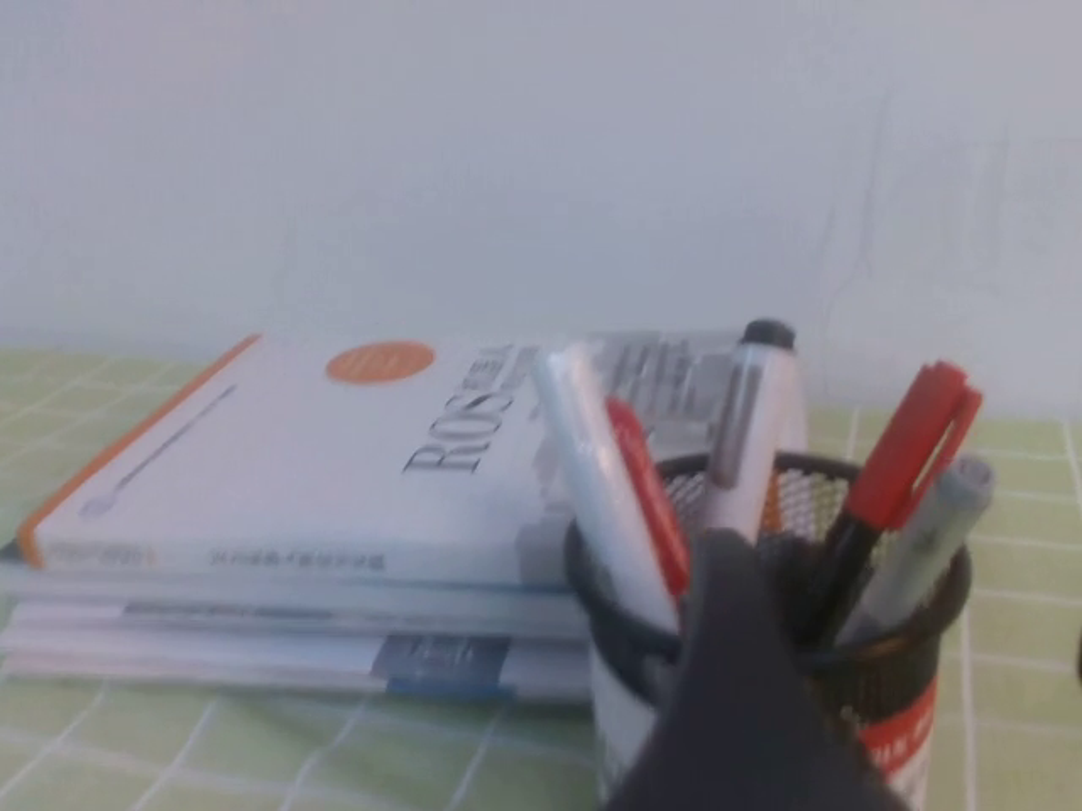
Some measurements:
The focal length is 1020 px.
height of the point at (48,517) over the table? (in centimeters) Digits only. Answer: 6.6
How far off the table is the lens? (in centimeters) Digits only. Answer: 23.9
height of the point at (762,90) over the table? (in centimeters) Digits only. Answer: 16.5
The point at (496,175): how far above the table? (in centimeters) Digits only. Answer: 12.5
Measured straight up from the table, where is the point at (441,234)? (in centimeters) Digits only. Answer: 9.1
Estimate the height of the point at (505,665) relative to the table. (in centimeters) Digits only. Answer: 2.2
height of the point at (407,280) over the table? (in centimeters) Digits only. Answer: 6.2
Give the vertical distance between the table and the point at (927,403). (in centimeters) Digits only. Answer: 13.3
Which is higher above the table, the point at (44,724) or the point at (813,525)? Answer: point at (813,525)
